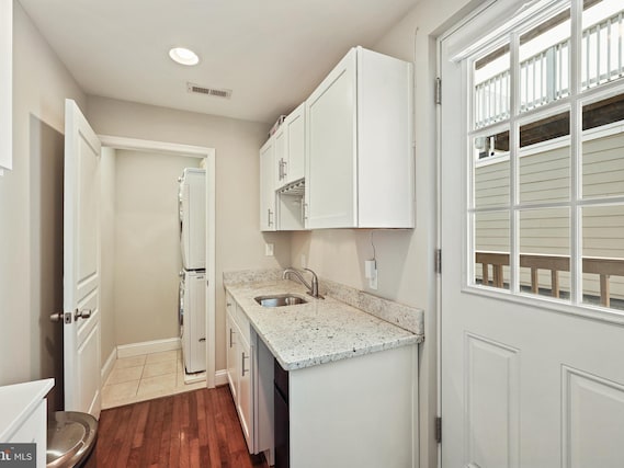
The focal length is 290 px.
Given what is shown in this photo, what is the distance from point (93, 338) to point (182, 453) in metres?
0.95

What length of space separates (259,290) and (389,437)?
1.39m

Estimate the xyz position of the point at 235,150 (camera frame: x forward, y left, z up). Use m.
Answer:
(2.65, 0.72, 0.78)

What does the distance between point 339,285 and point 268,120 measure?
5.62 feet

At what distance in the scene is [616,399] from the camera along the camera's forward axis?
793mm

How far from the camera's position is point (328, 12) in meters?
1.39

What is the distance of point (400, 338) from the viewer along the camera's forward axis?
1305 mm

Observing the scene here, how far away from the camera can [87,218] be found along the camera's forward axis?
176 centimetres

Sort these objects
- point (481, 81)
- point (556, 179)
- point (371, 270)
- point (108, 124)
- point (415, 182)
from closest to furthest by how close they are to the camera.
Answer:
point (556, 179), point (481, 81), point (415, 182), point (371, 270), point (108, 124)

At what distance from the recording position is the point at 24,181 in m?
1.35

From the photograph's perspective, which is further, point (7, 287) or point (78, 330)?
point (78, 330)

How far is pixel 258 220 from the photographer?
2.77m

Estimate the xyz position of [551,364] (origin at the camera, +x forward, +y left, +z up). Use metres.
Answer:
(0.92, -0.77, -0.42)

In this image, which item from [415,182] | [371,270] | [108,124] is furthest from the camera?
[108,124]

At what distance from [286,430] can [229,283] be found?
63.4 inches

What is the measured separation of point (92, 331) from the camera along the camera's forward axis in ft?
6.19

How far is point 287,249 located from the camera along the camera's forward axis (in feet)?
9.57

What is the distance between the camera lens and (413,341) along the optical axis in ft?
4.34

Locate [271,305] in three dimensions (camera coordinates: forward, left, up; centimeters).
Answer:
(227, 32, -57)

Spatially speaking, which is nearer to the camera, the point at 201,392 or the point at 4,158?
the point at 4,158

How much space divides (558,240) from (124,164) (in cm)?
377

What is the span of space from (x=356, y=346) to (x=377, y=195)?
0.68 metres

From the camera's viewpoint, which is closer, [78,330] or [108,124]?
[78,330]
